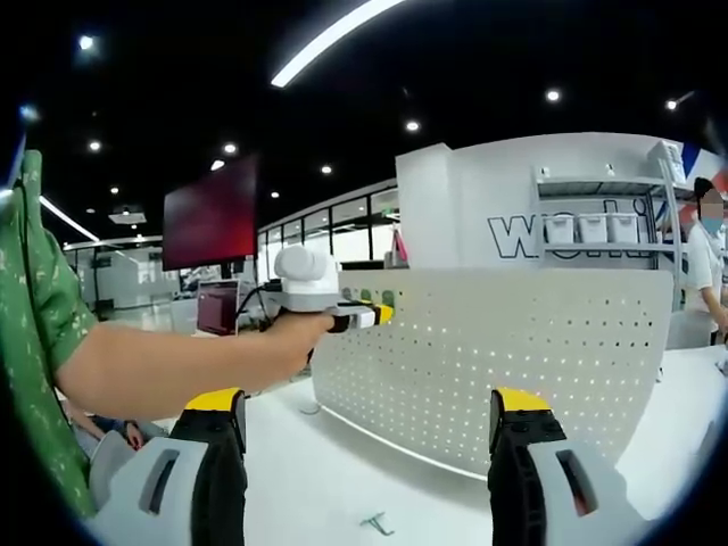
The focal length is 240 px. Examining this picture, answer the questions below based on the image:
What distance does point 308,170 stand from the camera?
4054 millimetres

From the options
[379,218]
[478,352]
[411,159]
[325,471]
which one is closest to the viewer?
[478,352]

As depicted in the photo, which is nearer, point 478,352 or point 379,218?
point 478,352

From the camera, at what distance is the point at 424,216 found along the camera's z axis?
268.8cm

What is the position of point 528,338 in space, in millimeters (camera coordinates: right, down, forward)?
(203, 72, 250)

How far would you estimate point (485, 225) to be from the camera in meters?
2.451

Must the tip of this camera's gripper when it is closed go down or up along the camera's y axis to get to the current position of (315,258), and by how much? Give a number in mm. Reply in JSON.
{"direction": "up", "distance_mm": 81}

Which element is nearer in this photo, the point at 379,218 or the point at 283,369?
the point at 283,369

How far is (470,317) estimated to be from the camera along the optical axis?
30.6 centimetres

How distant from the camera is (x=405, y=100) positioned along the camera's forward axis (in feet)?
7.399

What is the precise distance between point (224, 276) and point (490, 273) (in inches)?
36.98

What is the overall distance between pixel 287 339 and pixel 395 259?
2.685 m

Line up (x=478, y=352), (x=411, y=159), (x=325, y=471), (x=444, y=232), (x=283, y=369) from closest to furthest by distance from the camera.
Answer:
(x=283, y=369), (x=478, y=352), (x=325, y=471), (x=444, y=232), (x=411, y=159)

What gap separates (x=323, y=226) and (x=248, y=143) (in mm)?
2497

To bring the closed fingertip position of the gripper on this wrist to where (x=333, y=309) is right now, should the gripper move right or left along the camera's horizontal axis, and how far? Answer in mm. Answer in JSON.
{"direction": "left", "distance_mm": 53}

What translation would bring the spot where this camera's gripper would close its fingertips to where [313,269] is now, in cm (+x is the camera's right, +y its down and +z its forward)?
(-7.1, -6.9, 13.0)

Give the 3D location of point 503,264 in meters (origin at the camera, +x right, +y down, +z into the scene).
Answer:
(1.489, -0.189, 2.346)

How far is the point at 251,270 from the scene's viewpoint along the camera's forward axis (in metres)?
5.440

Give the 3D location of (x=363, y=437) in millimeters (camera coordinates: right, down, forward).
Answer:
(-10, 349, 459)

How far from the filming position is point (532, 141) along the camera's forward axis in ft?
6.191

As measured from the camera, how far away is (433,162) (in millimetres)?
2520

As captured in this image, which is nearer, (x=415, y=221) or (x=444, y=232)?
(x=444, y=232)

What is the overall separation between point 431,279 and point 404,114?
312.0 centimetres

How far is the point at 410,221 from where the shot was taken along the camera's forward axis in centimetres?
283.6

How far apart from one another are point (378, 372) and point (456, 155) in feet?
9.743

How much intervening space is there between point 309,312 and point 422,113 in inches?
126.88

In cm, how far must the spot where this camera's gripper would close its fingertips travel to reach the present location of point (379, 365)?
31.9
